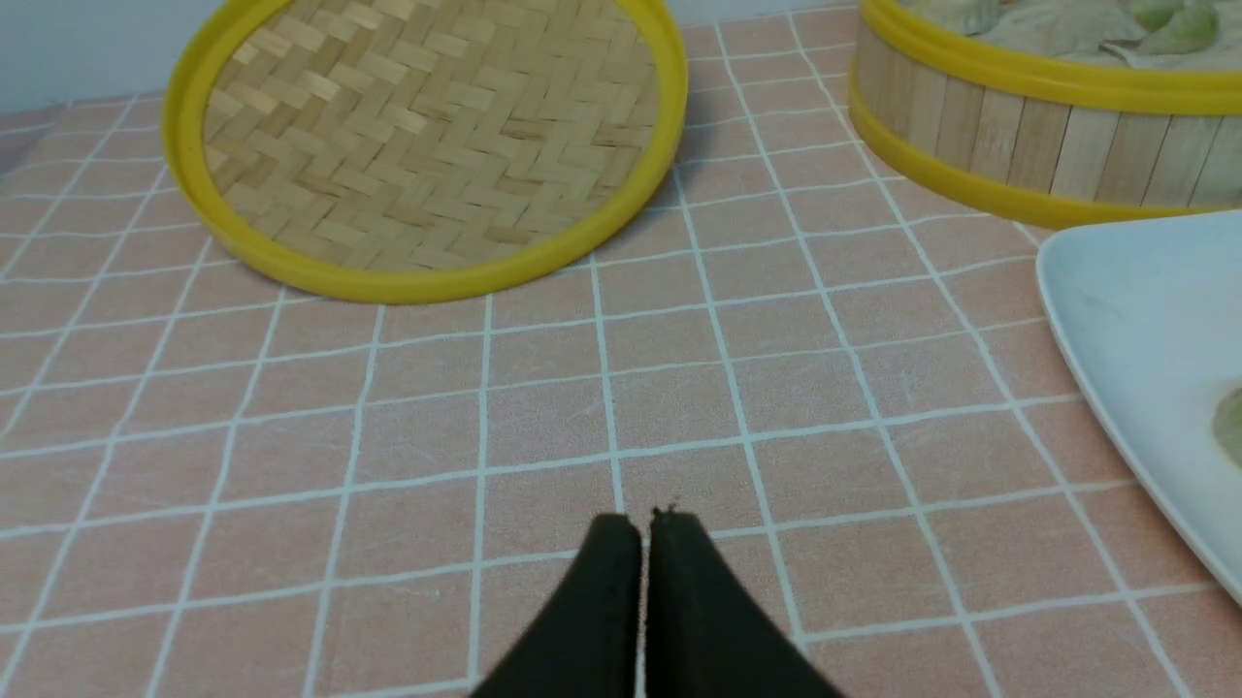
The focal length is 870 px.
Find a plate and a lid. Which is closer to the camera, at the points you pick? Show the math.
Plate: at (1127, 319), depth ≈ 33.4 cm
Lid: at (426, 145), depth ≈ 46.0 cm
Depths: 33.4 < 46.0
Closer to the camera: plate
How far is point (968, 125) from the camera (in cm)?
38.8
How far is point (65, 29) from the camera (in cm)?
55.9
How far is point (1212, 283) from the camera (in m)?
0.346
